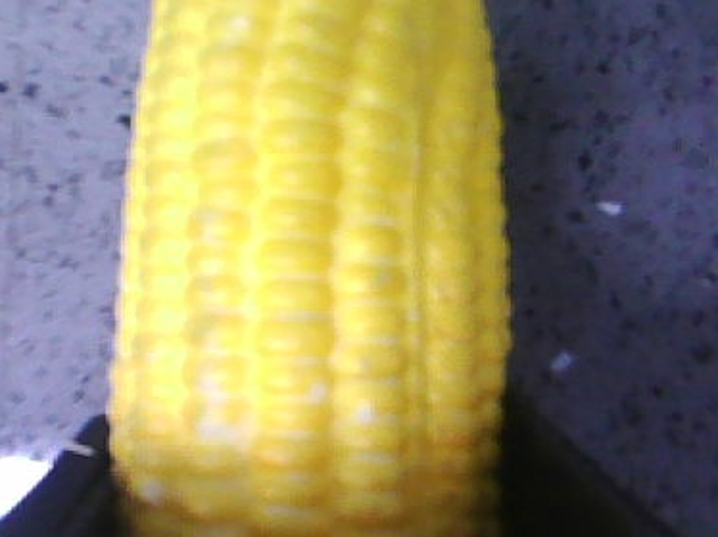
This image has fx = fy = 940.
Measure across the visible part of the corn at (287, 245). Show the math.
Actual size ≈ 4.4 cm
Edges: (122, 246), (504, 244)
Apparent size = √((504 - 122)² + (246 - 244)²) = 382 px
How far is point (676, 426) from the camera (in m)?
0.143
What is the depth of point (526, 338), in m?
0.146
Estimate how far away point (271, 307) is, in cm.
9.4
